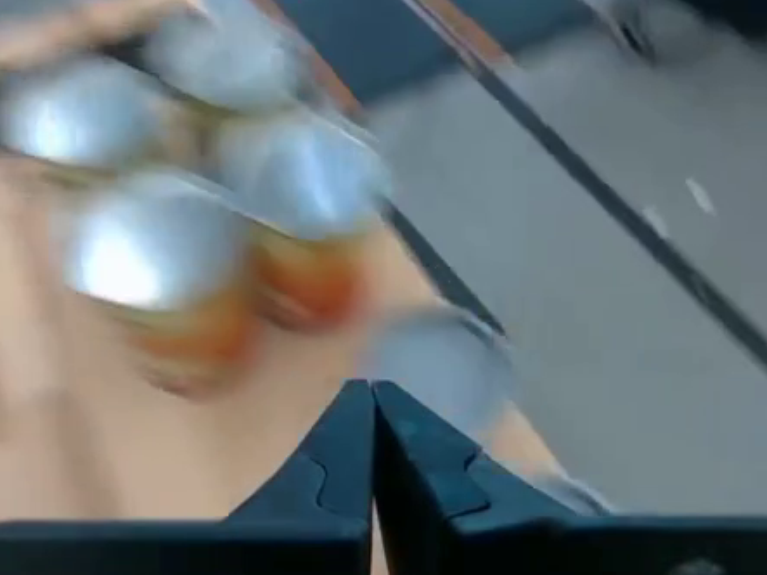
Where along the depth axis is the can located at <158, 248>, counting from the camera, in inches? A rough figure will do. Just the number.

9

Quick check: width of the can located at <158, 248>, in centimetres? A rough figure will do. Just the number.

6

